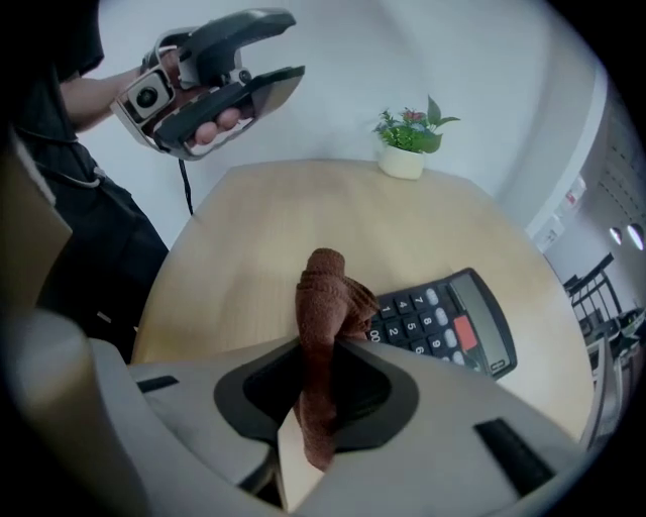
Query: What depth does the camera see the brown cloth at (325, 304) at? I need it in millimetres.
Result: 95 millimetres
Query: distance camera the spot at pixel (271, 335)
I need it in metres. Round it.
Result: 0.13 metres
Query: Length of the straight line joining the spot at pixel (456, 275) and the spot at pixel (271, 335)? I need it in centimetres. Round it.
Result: 20 centimetres
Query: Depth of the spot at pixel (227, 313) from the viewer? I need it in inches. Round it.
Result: 5 inches
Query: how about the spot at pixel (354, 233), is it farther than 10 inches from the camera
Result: No
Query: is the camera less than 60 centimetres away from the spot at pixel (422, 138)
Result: Yes
